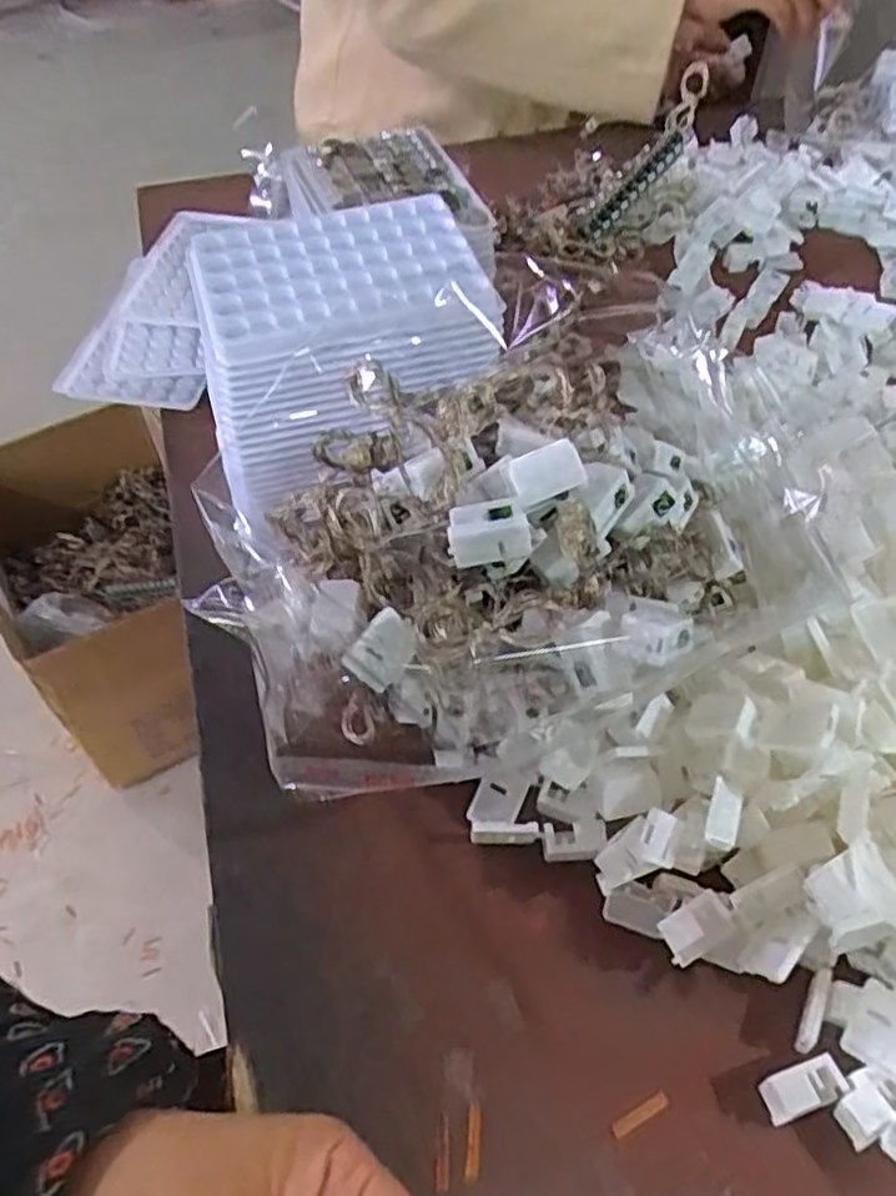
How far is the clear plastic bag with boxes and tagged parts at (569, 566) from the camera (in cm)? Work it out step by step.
Edge pixels: (186, 612), (731, 364)
Real size ≈ 24.9 cm
Size in pixels = √((731 - 186)² + (612 - 364)²) = 599 px
Focal length ≈ 810 px
Depth = focal length × real size / size in pixels = 810 × 24.9 / 599 = 33.7 cm
